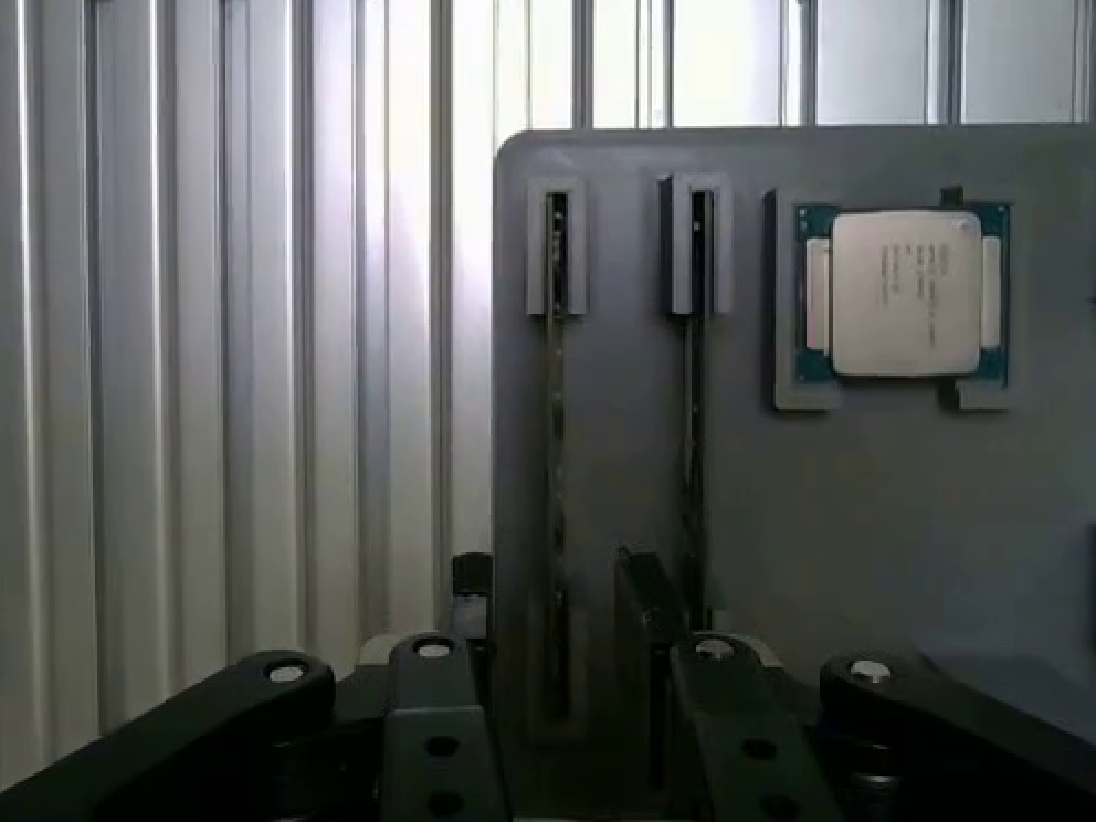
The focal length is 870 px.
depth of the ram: 23.3 centimetres
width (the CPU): 5.1 centimetres
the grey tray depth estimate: 23.6 centimetres
